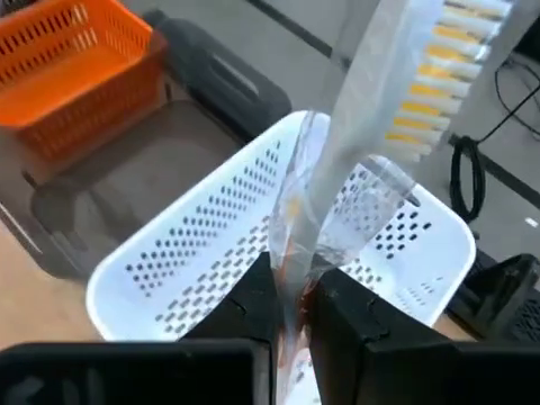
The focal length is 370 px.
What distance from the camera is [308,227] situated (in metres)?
0.084

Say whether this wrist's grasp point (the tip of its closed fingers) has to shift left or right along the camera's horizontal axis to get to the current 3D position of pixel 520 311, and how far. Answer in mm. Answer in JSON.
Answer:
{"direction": "right", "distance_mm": 180}

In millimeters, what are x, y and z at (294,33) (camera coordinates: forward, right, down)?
(1670, 108, -775)

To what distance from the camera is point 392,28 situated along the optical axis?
6.8 cm

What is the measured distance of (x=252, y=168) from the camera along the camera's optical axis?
0.243 m

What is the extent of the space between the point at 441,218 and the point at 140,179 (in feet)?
0.773

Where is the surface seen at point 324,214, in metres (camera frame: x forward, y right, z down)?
(0.082, 0.012, 0.003)

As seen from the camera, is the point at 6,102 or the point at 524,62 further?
the point at 524,62

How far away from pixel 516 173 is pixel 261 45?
1.194 m

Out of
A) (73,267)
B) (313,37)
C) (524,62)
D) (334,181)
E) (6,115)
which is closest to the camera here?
(334,181)

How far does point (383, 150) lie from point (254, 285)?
0.040m

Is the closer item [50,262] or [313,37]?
[50,262]

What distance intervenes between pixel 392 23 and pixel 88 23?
0.376 meters

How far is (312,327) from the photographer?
86mm

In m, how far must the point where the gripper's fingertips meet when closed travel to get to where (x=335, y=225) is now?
0.029

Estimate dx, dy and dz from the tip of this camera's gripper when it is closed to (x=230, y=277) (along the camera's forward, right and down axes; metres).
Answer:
(0.162, -0.035, 0.037)

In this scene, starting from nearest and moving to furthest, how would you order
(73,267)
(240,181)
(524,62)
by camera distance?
(240,181), (73,267), (524,62)

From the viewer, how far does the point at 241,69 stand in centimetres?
28.8

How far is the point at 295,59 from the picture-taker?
1.586 metres

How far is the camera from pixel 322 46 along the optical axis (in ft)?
5.436

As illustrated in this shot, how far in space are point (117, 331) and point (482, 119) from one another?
6.047 ft

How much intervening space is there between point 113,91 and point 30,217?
0.391 feet

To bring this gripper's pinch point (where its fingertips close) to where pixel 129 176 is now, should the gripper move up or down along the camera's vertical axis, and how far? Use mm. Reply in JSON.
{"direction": "up", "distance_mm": 42}

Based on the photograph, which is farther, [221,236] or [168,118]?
[168,118]

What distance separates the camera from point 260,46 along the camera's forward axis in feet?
5.225

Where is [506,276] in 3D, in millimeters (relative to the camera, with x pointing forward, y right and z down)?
(291, 184, 58)

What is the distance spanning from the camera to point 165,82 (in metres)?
0.333
